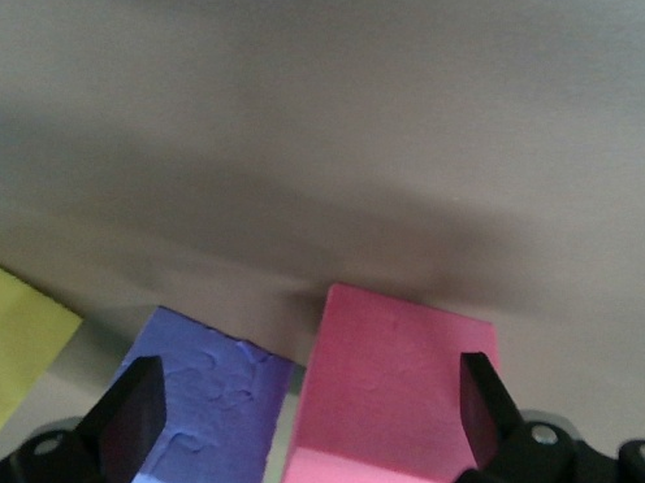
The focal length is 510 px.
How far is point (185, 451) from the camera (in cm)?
16.6
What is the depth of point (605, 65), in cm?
12.0
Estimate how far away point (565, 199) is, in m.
0.14
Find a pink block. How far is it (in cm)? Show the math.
Location: (379, 422)
Edge pixels: (305, 383), (459, 419)
Size in pixels = sqrt((459 - 305)**2 + (419 - 383)**2) = 158 px
True size ~ 4.5 cm
Distance = focal length * true size / size in pixels = 510 * 4.5 / 158 = 14.5 cm
